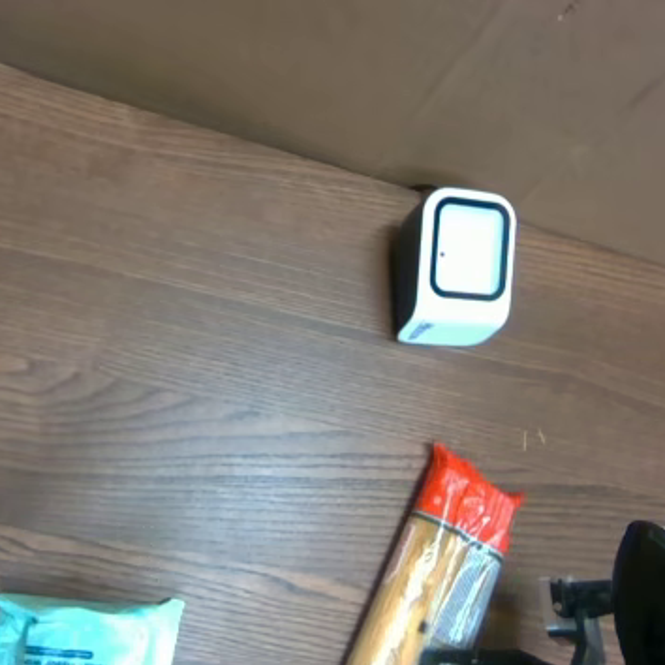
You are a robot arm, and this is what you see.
Along the gripper's pointing direction, would the snack packet near (57,637) lie beyond a 30 cm advance? Reply YES or NO.
Answer: NO
The snack packet near (57,637), left or right of the fingertips, and how much?
Answer: Left by 15.2 cm
